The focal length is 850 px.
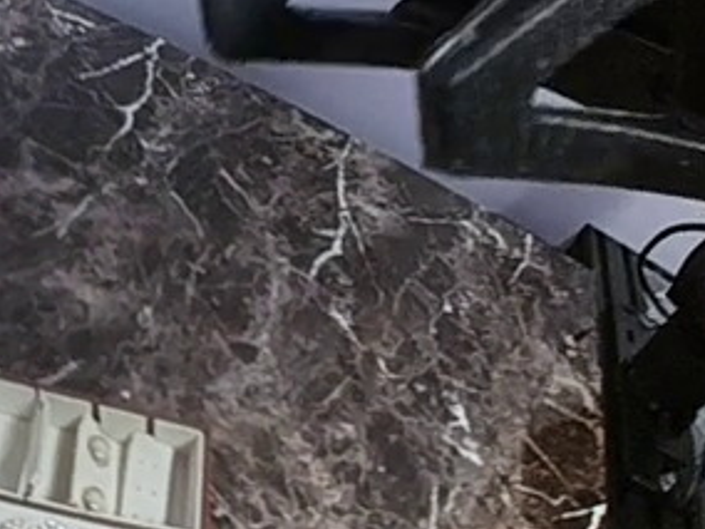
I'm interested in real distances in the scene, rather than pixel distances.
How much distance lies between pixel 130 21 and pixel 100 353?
44.0 cm

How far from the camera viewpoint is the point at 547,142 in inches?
4.59

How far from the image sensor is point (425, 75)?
10.4 cm

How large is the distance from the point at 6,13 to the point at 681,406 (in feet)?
1.883

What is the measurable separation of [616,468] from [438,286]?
0.561 ft

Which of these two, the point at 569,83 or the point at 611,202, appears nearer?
the point at 569,83

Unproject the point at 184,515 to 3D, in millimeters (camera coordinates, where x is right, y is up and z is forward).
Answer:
(-66, -102, 330)

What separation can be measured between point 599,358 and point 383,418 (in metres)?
0.227

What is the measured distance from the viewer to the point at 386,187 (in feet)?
2.132

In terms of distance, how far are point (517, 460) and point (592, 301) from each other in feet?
0.740

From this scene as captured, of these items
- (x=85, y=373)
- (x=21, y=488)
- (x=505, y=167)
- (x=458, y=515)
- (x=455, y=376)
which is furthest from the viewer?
(x=455, y=376)

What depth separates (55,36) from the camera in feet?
1.981

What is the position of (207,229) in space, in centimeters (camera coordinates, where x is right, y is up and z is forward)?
(-8.8, 2.1, 51.1)

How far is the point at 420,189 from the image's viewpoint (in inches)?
26.56

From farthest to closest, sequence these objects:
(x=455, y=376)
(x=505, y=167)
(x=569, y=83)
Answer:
(x=455, y=376), (x=569, y=83), (x=505, y=167)

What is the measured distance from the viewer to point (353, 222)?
591 mm

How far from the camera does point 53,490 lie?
1.011 ft

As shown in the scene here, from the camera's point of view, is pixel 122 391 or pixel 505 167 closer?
pixel 505 167

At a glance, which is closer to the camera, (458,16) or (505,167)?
(505,167)

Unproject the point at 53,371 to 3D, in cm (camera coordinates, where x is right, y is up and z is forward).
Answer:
(-13.9, -5.0, 37.8)

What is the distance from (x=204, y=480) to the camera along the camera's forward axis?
0.349 metres

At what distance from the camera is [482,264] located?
0.635 m

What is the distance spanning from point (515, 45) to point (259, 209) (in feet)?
1.496
